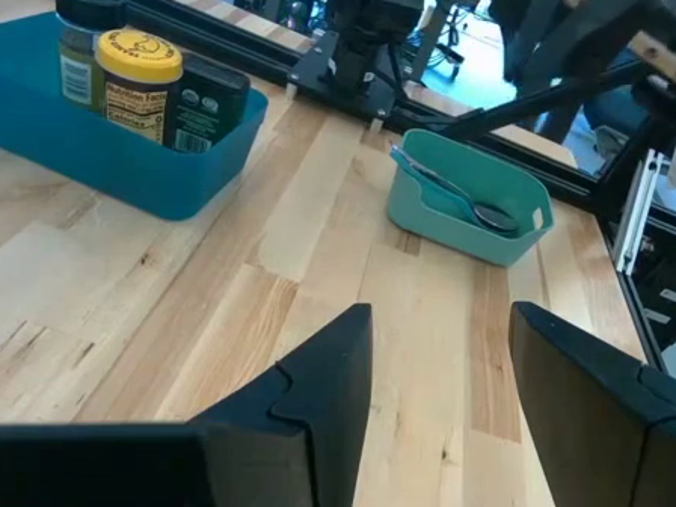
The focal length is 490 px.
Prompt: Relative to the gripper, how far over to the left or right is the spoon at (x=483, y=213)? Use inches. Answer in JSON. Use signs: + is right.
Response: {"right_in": 2.8}

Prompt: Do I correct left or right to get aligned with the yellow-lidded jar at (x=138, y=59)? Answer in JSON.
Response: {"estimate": "left"}

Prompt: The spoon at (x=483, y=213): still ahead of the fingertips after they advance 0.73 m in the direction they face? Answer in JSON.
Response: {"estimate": false}

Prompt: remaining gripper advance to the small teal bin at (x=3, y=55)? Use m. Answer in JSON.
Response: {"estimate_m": 0.277}

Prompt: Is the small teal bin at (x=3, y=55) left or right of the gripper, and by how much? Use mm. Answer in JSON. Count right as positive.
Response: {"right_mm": -301}

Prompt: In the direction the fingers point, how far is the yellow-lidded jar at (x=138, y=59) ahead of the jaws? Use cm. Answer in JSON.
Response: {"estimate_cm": 22.3}

